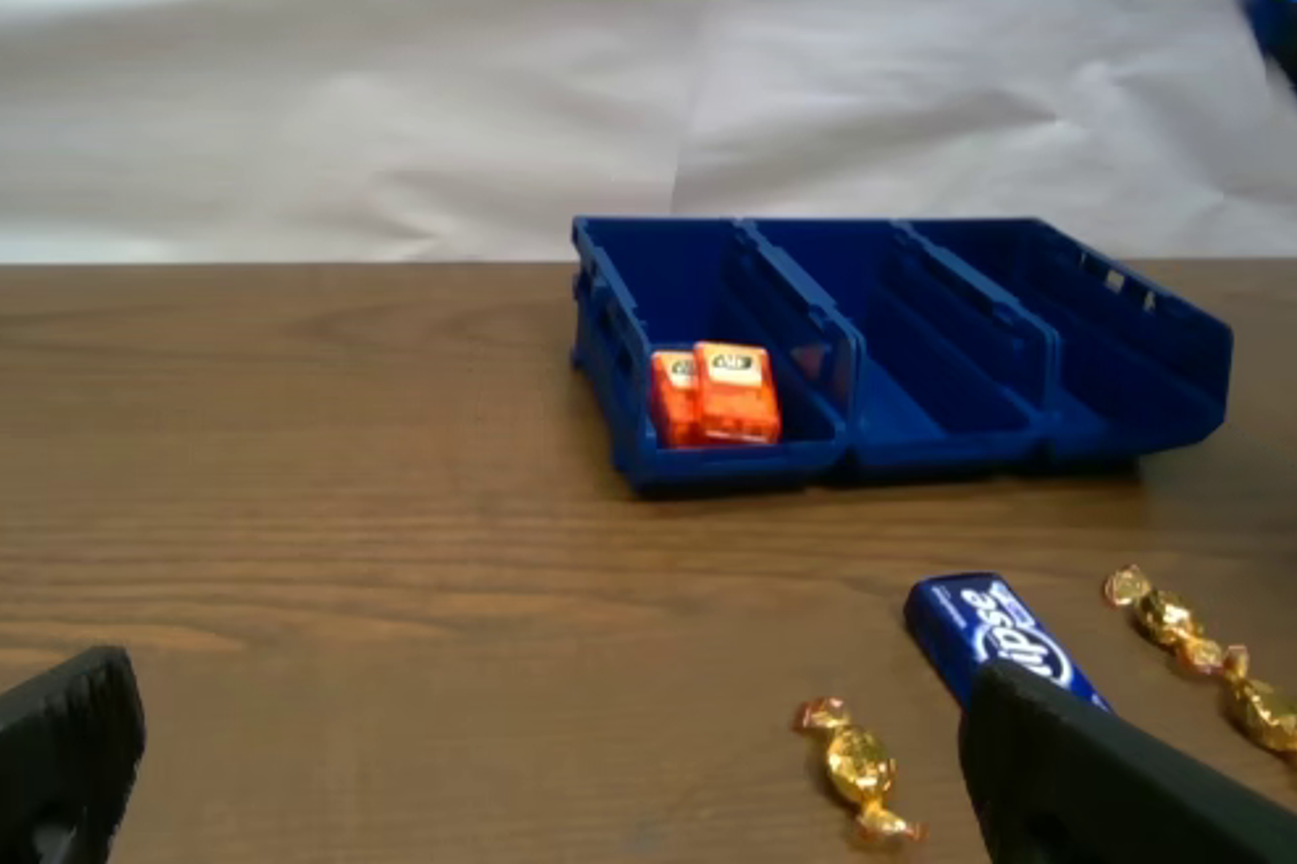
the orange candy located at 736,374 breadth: 3.6cm
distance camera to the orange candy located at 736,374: 40.3cm
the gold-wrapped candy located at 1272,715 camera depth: 29.6cm
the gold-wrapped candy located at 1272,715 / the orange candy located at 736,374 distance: 23.0cm
